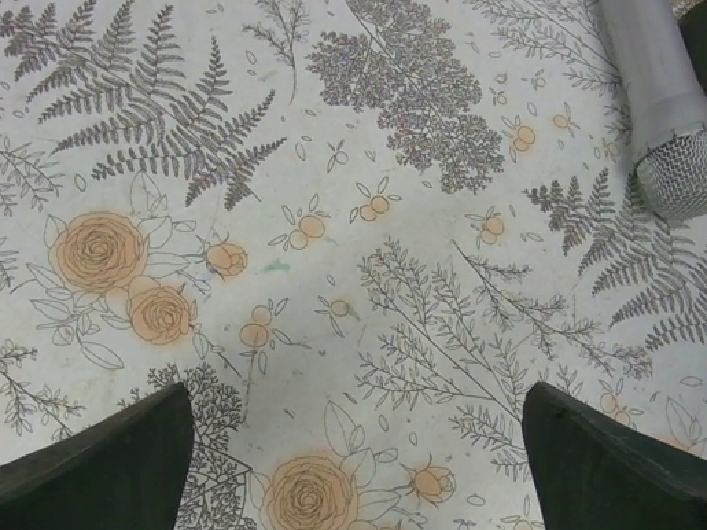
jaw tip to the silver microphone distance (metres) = 0.24
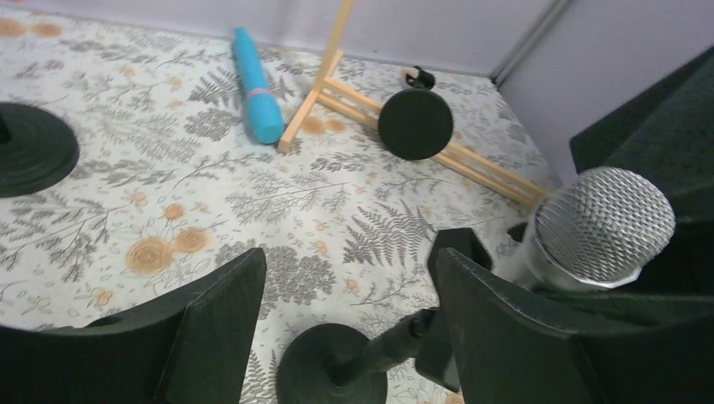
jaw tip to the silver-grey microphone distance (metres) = 0.10
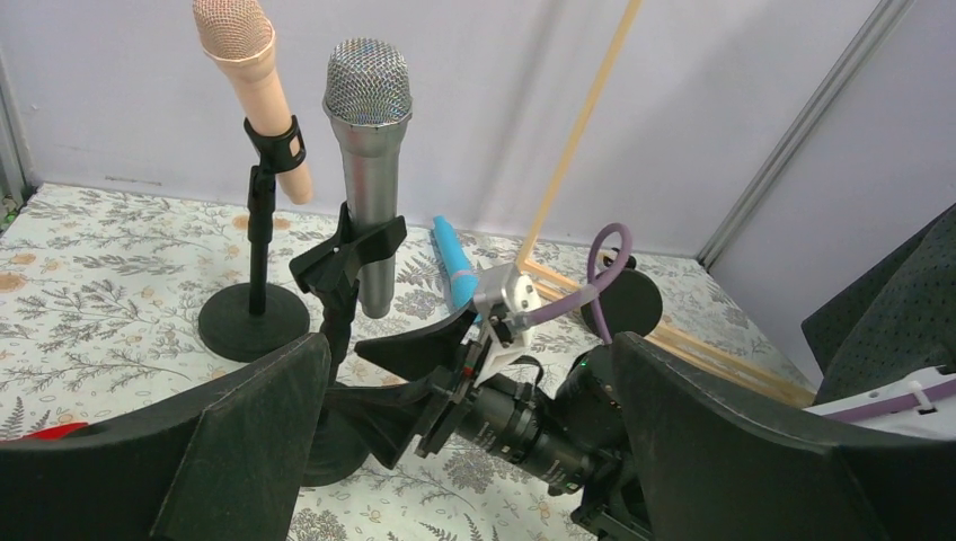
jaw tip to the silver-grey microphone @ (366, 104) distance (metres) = 0.17
